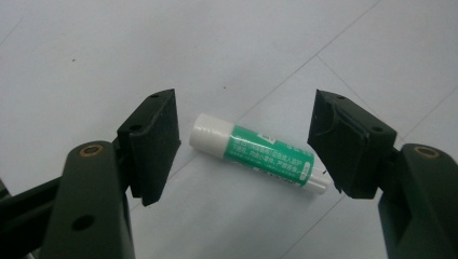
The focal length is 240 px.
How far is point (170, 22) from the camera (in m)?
0.196
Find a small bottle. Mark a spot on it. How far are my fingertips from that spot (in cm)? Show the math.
Where the fingertips would meet: pixel (239, 119), depth ≈ 10.8 cm
Small bottle: pixel (239, 145), depth ≈ 15.1 cm
Forward = object depth - fingertip depth = 15.1 - 10.8 = 4.3 cm
Right of the fingertips ≈ 0.2 cm
Down from the fingertips ≈ 1.5 cm
Distance = √(forward² + right² + down²) = √(4.3² + 0.2² + 1.5²) = 4.6 cm
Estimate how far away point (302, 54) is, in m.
0.188
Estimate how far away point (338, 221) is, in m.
0.162
